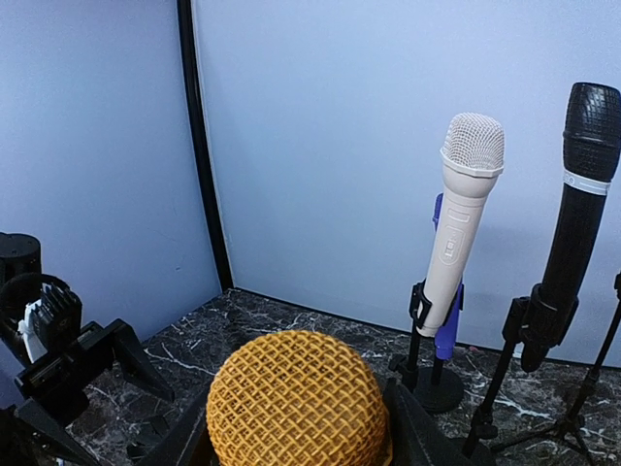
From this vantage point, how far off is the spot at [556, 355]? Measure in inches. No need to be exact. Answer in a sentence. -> Along the camera's viewing axis, the spot at [556, 355] is 20in out.
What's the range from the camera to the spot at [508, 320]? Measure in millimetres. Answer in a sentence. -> From where the picture was taken, the spot at [508, 320] is about 259mm away.
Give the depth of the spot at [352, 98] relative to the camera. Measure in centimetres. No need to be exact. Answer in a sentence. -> Relative to the camera, the spot at [352, 98] sits at a depth of 62cm.
